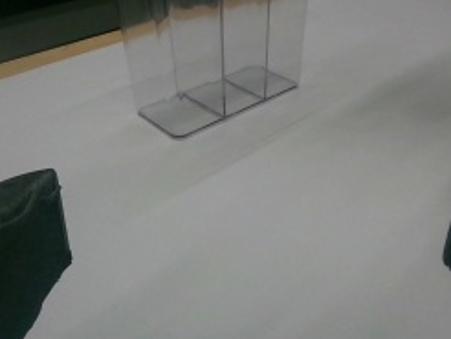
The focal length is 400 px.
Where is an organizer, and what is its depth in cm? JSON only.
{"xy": [211, 33], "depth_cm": 25.0}
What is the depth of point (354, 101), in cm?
31.8
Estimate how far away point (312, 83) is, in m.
0.345
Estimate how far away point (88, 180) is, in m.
0.249
